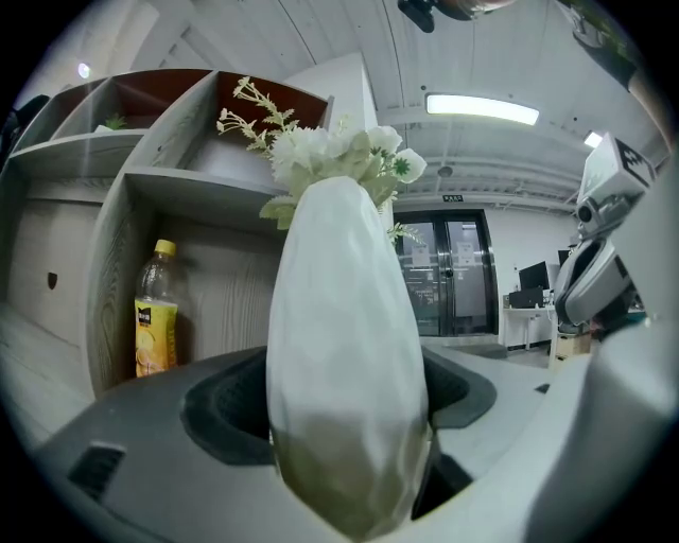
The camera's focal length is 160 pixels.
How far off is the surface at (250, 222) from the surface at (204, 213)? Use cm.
8
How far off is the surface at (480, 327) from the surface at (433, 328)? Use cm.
88
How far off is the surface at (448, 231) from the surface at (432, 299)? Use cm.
134
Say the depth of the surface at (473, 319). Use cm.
230
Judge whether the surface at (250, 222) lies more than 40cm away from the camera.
no
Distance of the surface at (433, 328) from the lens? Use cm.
252
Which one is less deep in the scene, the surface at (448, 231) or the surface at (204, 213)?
surface at (204, 213)
